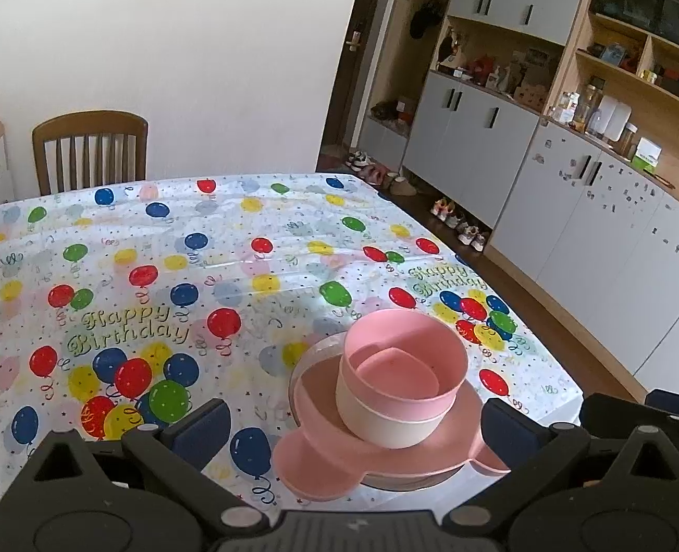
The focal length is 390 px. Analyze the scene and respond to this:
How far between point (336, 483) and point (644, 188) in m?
2.011

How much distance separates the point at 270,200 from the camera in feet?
2.500

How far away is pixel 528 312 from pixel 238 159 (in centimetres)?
170.0

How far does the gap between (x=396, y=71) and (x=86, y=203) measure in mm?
3126

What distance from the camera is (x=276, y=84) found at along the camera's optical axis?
54.48 inches

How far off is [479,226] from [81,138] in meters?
2.356

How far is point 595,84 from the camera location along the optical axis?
1.809 meters

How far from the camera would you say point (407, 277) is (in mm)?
638

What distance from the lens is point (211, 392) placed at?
0.384m

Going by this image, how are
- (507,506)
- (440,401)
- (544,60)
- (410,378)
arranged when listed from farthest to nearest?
(544,60), (410,378), (440,401), (507,506)

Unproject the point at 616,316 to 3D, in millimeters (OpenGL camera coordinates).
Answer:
(1464, -182, -1681)

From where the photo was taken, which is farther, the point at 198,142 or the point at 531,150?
the point at 531,150

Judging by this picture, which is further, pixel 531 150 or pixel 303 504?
pixel 531 150

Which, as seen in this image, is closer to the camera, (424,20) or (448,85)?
(448,85)

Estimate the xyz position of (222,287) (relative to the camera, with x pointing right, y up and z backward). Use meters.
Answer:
(-0.161, -0.015, -0.521)

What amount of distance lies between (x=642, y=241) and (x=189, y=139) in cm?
209.8

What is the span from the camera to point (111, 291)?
1.531 feet

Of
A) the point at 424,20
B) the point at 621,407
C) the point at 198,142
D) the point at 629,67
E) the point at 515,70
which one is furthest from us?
the point at 424,20

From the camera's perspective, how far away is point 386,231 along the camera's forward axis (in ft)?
2.476

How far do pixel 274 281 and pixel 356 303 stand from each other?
0.120 meters

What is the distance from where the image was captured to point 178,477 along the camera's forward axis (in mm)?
69

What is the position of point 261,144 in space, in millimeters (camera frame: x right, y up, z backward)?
(-317, 539, -1509)

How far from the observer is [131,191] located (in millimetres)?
682
